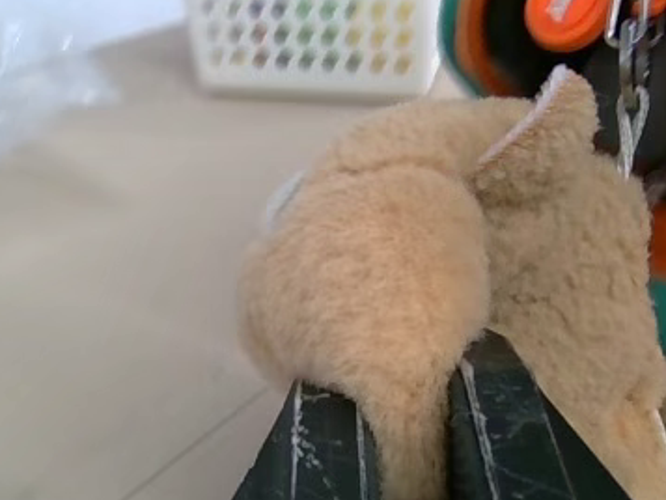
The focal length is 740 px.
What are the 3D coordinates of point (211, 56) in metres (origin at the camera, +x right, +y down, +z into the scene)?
(-0.080, -0.127, 0.503)

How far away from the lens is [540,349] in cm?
9.9

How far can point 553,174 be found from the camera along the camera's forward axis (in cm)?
9.8

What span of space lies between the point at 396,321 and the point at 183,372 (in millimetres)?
190

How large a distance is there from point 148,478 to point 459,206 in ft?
0.51

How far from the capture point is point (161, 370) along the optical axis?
25.2 cm

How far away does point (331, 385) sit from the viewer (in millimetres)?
73

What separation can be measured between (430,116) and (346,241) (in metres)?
0.03

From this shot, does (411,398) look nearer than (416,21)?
Yes

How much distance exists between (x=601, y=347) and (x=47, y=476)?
0.17m

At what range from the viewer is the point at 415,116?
0.10m

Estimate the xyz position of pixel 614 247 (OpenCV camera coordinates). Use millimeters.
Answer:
(38, 0, 101)

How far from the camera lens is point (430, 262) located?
0.08m

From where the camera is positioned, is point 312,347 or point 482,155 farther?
point 482,155

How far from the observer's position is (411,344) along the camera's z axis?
0.238 ft

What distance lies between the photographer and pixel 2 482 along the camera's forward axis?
208mm

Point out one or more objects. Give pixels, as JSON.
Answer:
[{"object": "tan plush toy", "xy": [495, 271]}]

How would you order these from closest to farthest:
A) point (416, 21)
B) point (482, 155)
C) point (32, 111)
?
point (482, 155), point (32, 111), point (416, 21)
